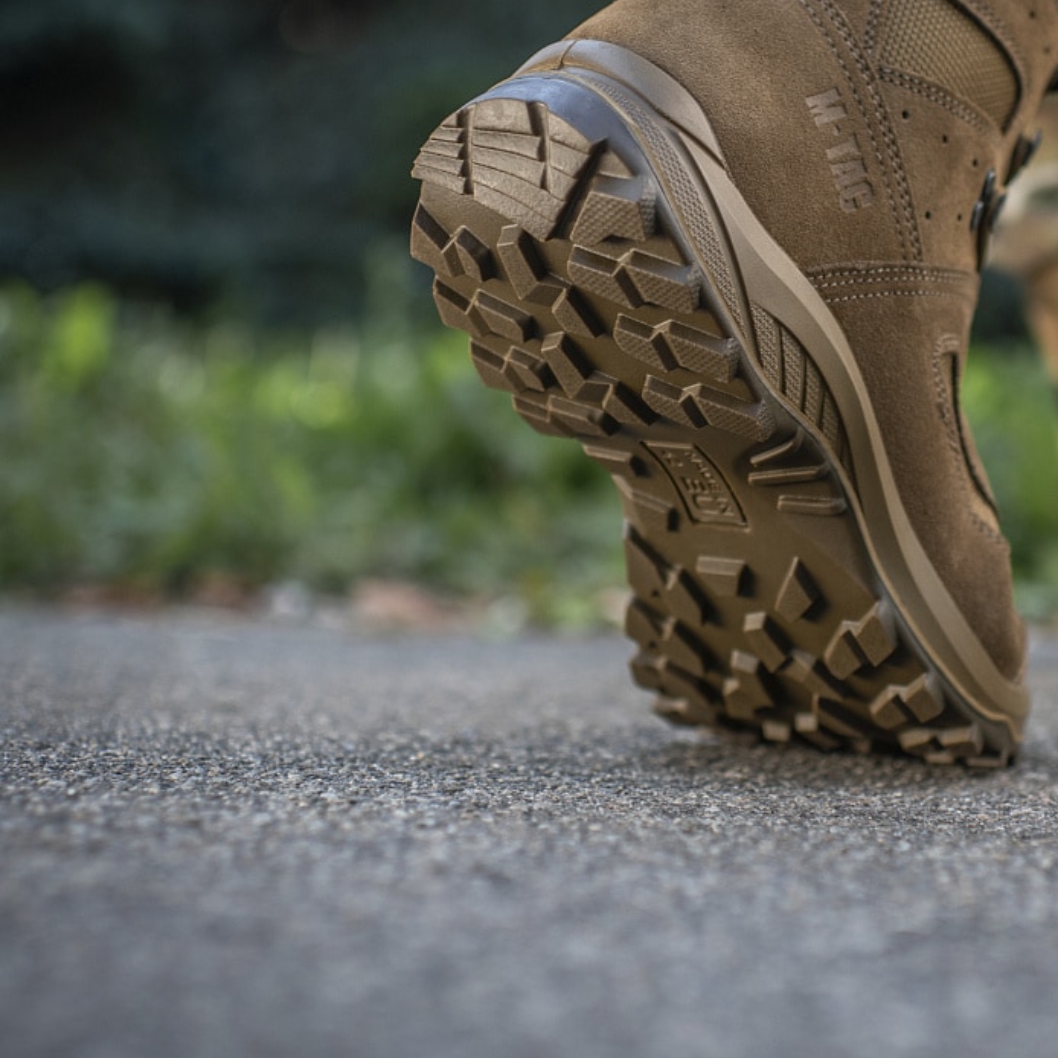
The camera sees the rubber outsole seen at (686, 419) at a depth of 65.1 cm.
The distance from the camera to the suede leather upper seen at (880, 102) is 68.9 cm.
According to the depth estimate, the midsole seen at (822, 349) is 66.4 cm from the camera.
